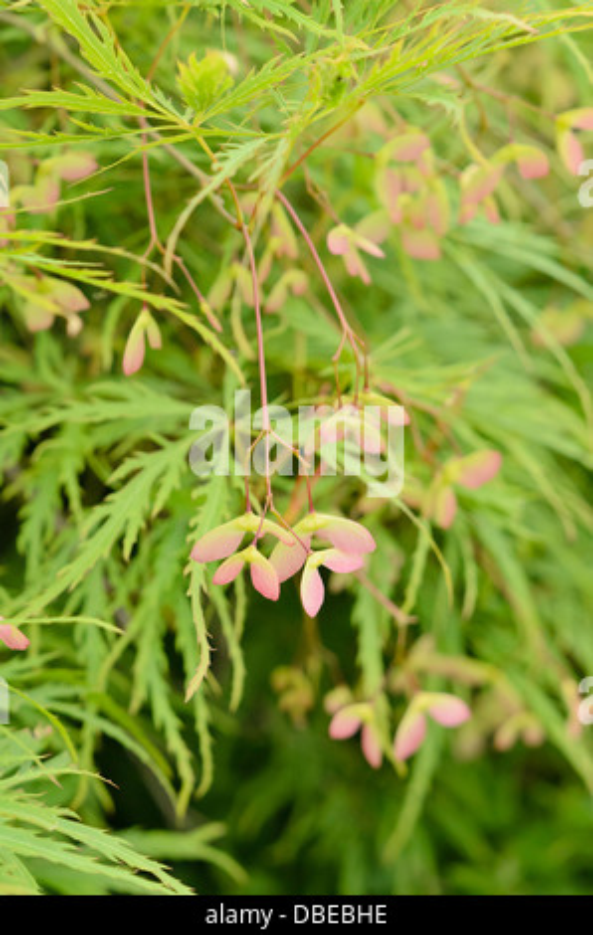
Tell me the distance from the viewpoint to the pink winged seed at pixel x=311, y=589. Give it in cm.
41.7 cm
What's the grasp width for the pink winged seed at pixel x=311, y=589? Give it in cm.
0.6 cm
